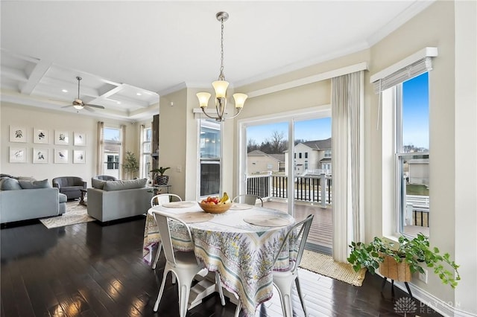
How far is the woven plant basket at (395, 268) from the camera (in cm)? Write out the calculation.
Opposite edges: (379, 265), (411, 273)
Real size ≈ 31.9 cm
Apparent size = sqrt((411 - 379)^2 + (273 - 265)^2) = 33 px
Focal length ≈ 220 px
Distance from the camera = focal length * real size / apparent size = 220 * 31.9 / 33 = 212.7 cm
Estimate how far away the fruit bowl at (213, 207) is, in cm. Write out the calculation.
Opposite edges: (198, 205), (231, 205)
Real size ≈ 32.9 cm
Apparent size = 231 - 198 = 33 px
Distance from the camera = focal length * real size / apparent size = 220 * 32.9 / 33 = 219.3 cm
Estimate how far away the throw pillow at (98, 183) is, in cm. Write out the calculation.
Opposite edges: (91, 179), (104, 183)
Real size ≈ 30.3 cm
Apparent size = sqrt((104 - 91)^2 + (183 - 179)^2) = 14 px
Distance from the camera = focal length * real size / apparent size = 220 * 30.3 / 14 = 476.1 cm
